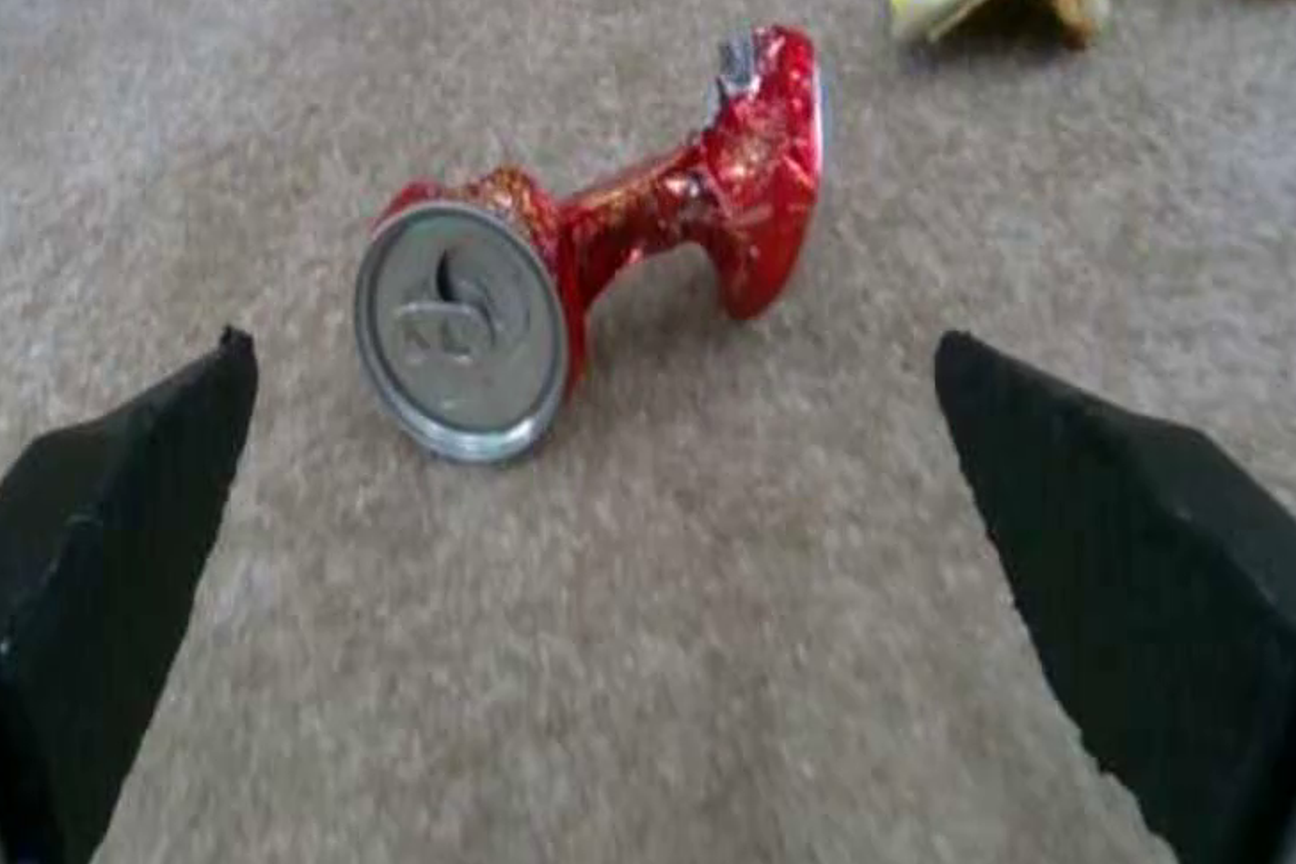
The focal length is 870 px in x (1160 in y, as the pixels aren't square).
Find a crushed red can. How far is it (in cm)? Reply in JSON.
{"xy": [486, 272], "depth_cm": 20.6}
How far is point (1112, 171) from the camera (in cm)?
25.7
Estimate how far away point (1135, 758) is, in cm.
9.0
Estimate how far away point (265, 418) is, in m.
0.25
